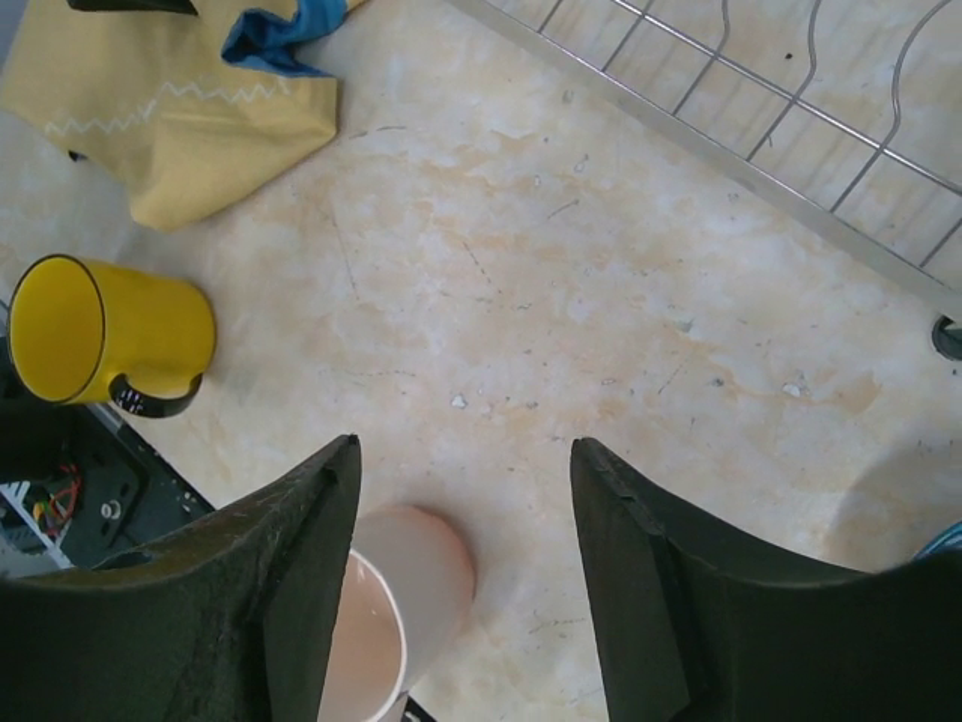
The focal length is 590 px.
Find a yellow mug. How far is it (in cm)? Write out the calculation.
Location: (110, 333)
Edges: (98, 403), (124, 268)
Size in the image = √((124 - 98)² + (403 - 268)²) = 137 px
Actual size ≈ 8.1 cm
Depth = focal length × actual size / size in the image = 590 × 8.1 / 137 = 34.9 cm
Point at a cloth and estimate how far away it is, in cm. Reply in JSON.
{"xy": [182, 106], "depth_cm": 40.0}
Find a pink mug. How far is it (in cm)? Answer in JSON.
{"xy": [394, 603], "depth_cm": 25.0}
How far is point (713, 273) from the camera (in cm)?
28.7
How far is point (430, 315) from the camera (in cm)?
34.3
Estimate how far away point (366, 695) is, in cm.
27.8
